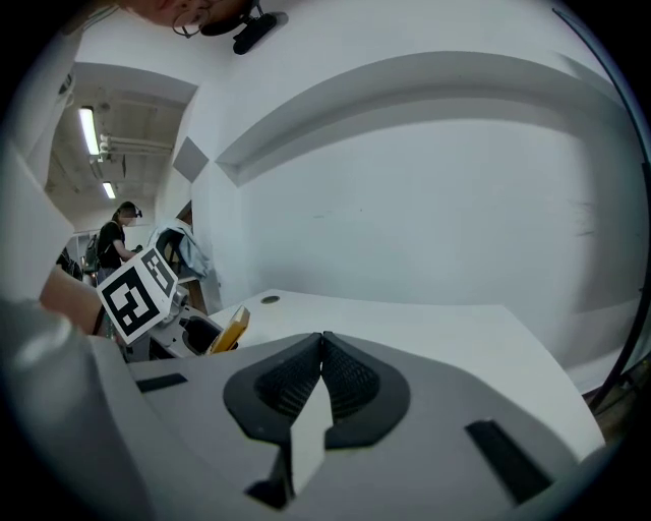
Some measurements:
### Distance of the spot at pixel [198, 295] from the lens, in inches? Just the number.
63.5

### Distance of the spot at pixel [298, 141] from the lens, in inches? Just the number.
23.4

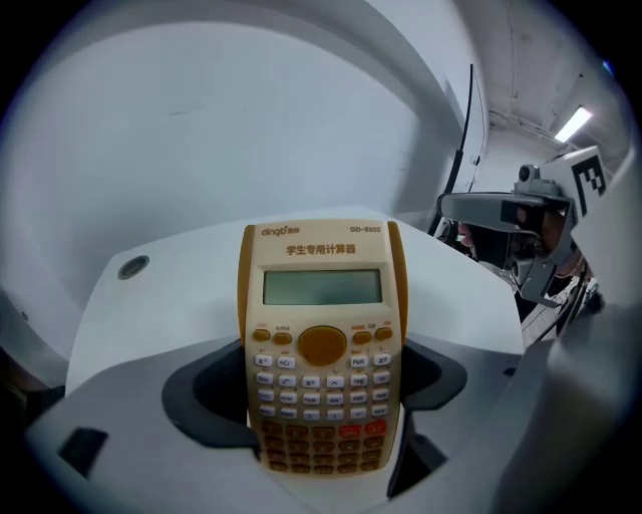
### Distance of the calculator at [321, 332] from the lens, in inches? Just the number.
2.6

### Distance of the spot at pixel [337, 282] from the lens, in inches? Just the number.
2.8

